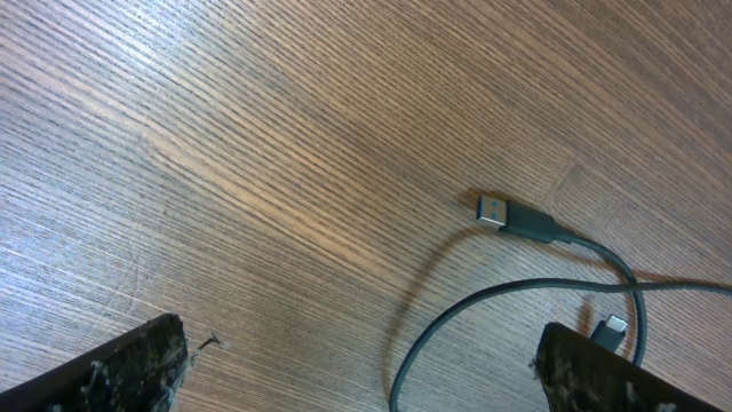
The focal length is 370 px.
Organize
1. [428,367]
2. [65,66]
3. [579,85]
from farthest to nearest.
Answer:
[428,367] > [579,85] > [65,66]

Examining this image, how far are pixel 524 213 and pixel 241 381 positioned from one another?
0.155m

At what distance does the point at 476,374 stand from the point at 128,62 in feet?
0.702

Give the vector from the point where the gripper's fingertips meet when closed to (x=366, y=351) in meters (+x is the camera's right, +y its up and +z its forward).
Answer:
(0.001, -0.037, 0.087)

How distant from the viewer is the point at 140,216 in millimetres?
150

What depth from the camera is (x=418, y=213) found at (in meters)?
0.169

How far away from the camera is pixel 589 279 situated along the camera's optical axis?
7.66 inches

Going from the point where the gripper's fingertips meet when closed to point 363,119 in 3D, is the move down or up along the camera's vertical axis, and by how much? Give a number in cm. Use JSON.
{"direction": "up", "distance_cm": 7.0}

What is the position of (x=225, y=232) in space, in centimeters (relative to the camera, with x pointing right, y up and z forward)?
(-6.0, -1.1, 15.7)

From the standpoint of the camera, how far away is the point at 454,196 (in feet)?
0.558

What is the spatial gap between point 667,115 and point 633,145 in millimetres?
22

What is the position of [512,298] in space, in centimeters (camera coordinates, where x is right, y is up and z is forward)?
(7.5, -4.6, 18.9)

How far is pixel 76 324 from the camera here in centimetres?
15.6

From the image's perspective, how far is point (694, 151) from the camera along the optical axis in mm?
186

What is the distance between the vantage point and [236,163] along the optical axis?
151mm

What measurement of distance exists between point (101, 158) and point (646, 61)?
9.40 inches

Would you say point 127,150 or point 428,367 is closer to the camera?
point 127,150

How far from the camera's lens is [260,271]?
0.164m

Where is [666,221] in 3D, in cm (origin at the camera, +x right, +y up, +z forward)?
(15.8, -0.7, 19.3)

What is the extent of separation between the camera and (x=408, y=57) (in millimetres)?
152

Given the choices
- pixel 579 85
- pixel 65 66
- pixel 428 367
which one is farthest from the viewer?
pixel 428 367

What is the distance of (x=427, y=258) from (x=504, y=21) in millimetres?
108

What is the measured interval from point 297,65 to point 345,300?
10.5 cm

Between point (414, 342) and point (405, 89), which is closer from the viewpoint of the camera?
point (405, 89)

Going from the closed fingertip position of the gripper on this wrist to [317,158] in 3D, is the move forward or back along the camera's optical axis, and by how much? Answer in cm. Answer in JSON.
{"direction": "forward", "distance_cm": 6.1}

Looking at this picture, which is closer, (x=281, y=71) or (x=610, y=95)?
(x=281, y=71)

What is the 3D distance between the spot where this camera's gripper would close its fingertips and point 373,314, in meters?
0.085
